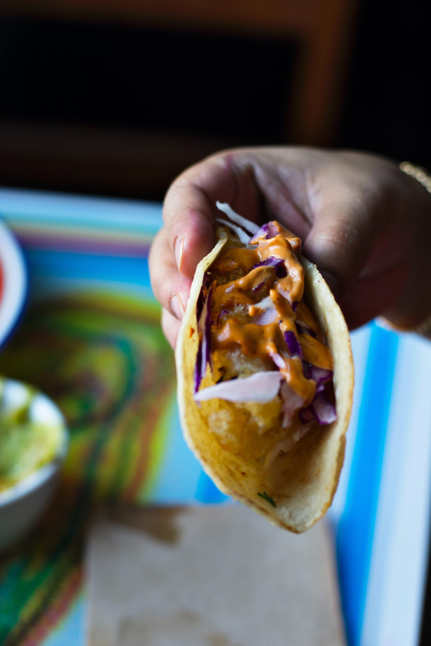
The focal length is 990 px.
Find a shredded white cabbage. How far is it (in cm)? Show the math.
Pixel: (237, 218)
Opposite edges: (216, 202), (257, 231)
Apparent size = √((257 − 216)² + (231 − 202)²) = 50 px
Physical size ≈ 2.2 cm
Distance = focal length × physical size ÷ apparent size = 990 × 2.2 ÷ 50 = 43.6 cm
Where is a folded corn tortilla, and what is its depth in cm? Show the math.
Pixel: (307, 456)
Opposite edges: (222, 229), (292, 531)
Apparent size = √((292 − 222)² + (531 − 229)²) = 310 px
Physical size ≈ 11.8 cm
Distance = focal length × physical size ÷ apparent size = 990 × 11.8 ÷ 310 = 37.7 cm
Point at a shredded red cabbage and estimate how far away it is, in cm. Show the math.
Pixel: (318, 411)
Opposite edges: (298, 416), (334, 406)
Apparent size = √((334 − 298)² + (416 − 406)²) = 37 px
Physical size ≈ 1.5 cm
Distance = focal length × physical size ÷ apparent size = 990 × 1.5 ÷ 37 = 40.1 cm
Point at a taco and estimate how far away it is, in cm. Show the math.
Pixel: (266, 373)
Opposite edges: (227, 205), (287, 528)
Apparent size = √((287 − 227)² + (528 − 205)²) = 329 px
Physical size ≈ 12.5 cm
Distance = focal length × physical size ÷ apparent size = 990 × 12.5 ÷ 329 = 37.6 cm
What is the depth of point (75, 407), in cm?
57.6
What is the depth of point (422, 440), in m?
0.543
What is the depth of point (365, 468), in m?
0.556
